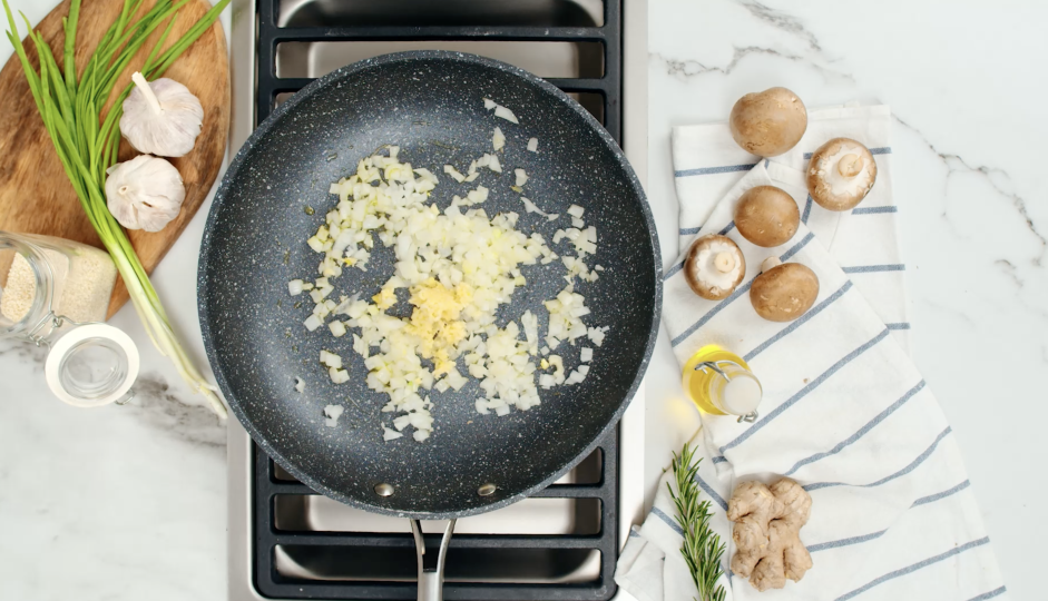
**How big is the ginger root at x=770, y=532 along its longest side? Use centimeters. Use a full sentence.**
The span of the ginger root at x=770, y=532 along its longest direction is 7 centimeters.

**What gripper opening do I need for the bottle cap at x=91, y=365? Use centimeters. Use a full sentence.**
The bottle cap at x=91, y=365 has a width of 6 centimeters.

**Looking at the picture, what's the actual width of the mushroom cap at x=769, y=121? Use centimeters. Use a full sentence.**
To fit around the mushroom cap at x=769, y=121, the fingers should spread 5 centimeters.

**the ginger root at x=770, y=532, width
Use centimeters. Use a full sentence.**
The estimated width of the ginger root at x=770, y=532 is 5 centimeters.

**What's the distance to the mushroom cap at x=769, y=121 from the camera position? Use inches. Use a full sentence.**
Measured from the camera, the mushroom cap at x=769, y=121 is 24 inches away.

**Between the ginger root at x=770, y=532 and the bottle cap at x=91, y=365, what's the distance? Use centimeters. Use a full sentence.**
Between the ginger root at x=770, y=532 and the bottle cap at x=91, y=365, the distance is 48 centimeters.

